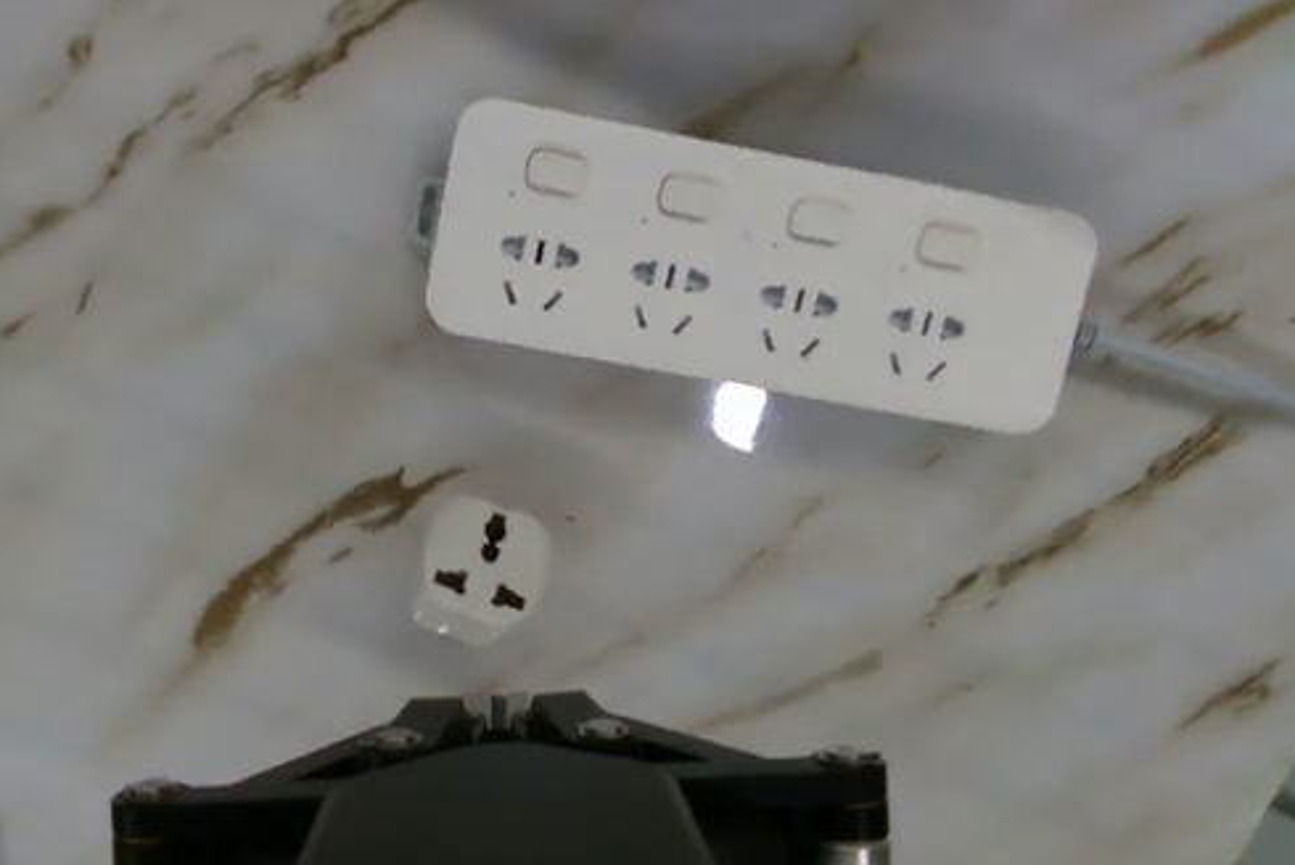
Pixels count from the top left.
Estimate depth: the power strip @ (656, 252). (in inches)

14.6 in

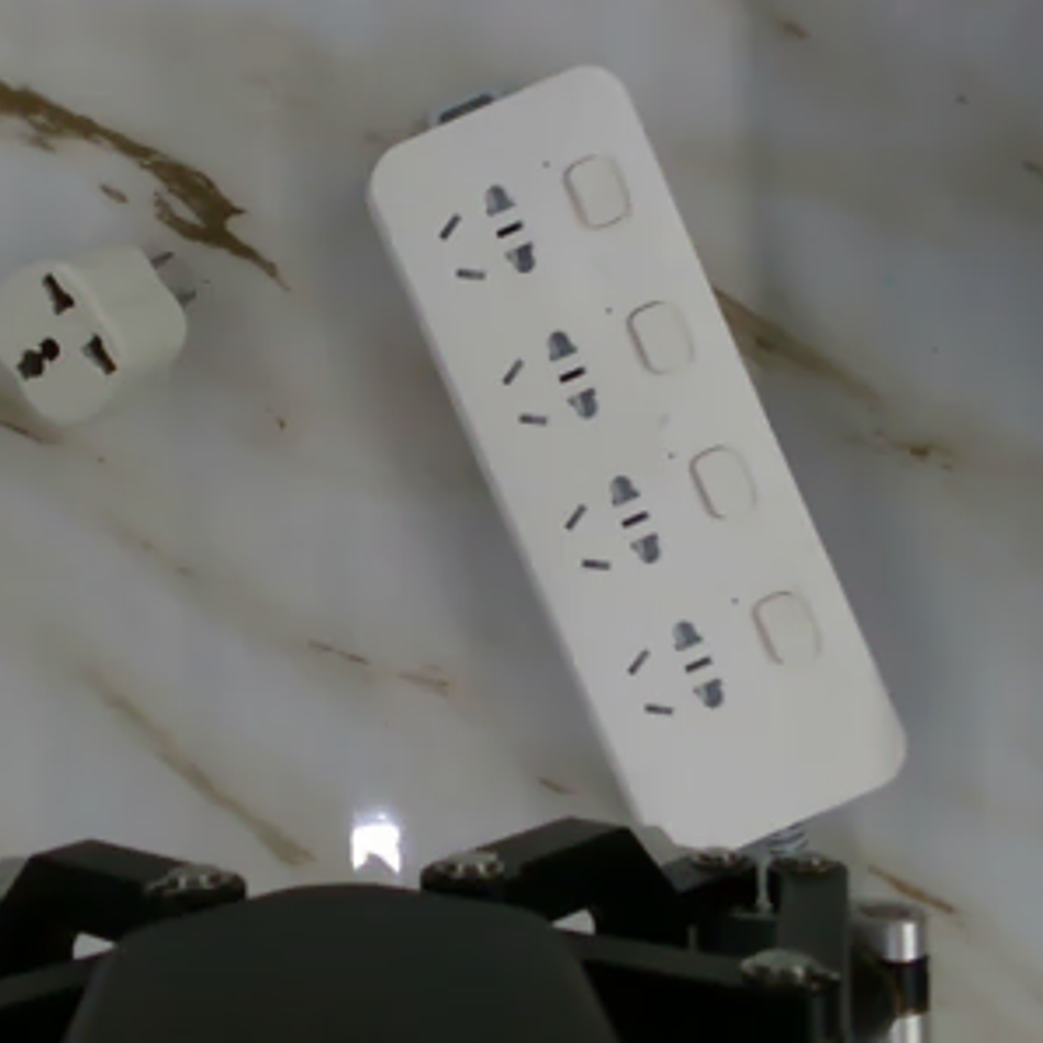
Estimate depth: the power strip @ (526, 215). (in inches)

16.4 in

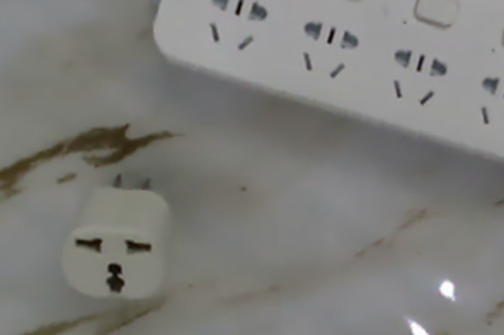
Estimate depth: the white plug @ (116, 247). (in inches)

12.6 in

